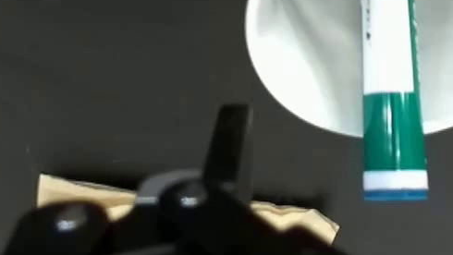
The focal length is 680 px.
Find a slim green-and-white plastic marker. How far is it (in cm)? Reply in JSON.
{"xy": [394, 132], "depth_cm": 20.4}
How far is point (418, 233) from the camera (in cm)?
41.6
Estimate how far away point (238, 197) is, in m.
0.125
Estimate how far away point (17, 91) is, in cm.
31.9
